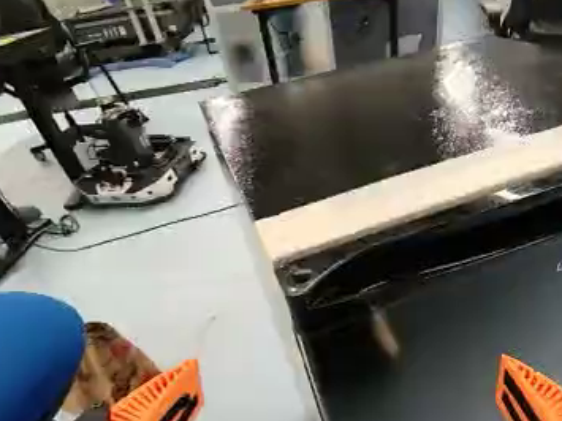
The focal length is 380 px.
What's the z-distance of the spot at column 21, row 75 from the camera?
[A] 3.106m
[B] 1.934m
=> [B] 1.934m
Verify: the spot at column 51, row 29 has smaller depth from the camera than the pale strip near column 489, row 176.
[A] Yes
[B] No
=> [B] No
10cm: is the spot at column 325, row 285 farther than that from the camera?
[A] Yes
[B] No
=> [A] Yes
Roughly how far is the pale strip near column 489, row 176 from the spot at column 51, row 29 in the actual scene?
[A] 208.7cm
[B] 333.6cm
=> [A] 208.7cm
